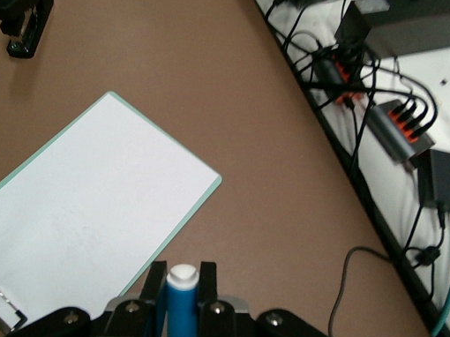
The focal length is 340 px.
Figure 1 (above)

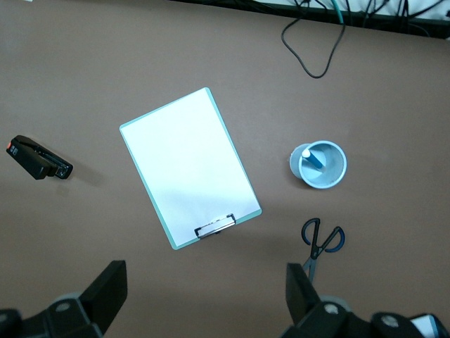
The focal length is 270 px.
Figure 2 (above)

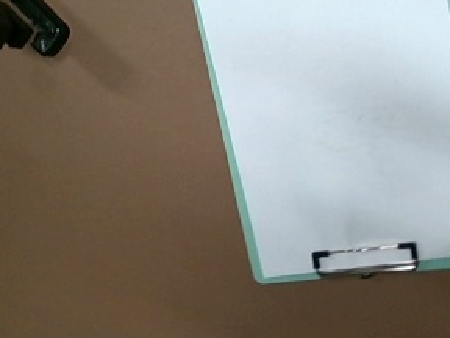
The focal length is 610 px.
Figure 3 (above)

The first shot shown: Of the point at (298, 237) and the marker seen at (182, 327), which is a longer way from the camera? The point at (298, 237).
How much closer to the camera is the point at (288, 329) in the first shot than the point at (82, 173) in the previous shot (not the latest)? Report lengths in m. 0.518 m.
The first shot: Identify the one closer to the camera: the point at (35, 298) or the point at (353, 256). The point at (35, 298).
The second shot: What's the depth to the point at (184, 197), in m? 0.617 m.
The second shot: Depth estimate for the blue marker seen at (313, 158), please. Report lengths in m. 0.524 m.
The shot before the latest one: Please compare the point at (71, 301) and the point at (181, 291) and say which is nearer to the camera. The point at (71, 301).
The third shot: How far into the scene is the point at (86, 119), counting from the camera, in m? 0.625 m.
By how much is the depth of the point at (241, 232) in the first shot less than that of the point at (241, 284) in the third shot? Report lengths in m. 0.138 m.
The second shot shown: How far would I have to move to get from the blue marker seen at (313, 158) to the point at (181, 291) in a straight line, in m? 0.422 m.
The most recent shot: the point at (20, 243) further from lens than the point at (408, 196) Yes.
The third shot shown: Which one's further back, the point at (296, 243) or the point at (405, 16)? The point at (296, 243).
